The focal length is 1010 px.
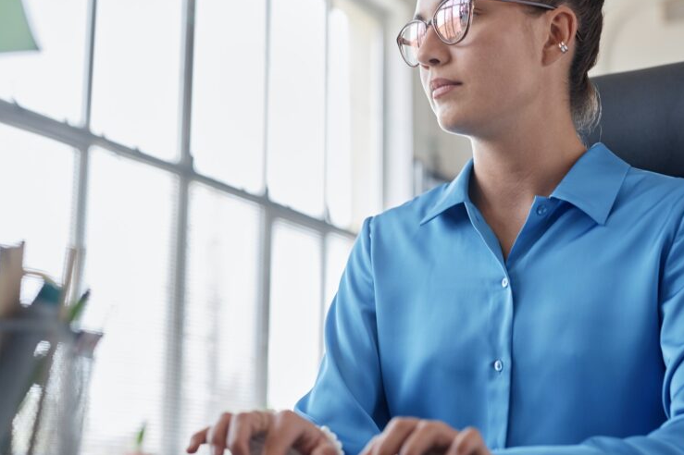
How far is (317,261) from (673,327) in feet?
14.8

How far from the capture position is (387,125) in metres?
6.55

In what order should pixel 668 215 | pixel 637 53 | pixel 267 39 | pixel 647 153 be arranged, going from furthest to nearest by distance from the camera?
pixel 637 53
pixel 267 39
pixel 647 153
pixel 668 215

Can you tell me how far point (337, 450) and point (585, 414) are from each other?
0.39m

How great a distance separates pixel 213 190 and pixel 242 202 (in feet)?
0.87

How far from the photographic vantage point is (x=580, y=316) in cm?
135

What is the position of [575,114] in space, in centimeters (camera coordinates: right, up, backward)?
(39, 19, -168)

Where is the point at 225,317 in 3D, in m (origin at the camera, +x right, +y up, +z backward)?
(-0.57, -0.44, -4.94)

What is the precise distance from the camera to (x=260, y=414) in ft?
3.49

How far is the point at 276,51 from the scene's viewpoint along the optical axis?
217 inches

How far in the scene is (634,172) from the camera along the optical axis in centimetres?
148

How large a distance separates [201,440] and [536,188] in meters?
0.71

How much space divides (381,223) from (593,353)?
1.41ft

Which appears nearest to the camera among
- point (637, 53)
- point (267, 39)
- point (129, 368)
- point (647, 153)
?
point (647, 153)

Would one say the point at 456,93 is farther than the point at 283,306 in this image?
No

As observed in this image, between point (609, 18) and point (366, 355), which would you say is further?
point (609, 18)

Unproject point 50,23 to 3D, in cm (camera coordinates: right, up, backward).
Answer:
(-117, 82, -399)

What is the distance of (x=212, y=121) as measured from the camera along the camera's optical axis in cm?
497

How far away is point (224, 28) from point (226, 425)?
169 inches

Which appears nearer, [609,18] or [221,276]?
[221,276]

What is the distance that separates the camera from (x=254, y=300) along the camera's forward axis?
5170 mm

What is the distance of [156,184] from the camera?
4.57m

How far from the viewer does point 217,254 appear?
16.1 feet
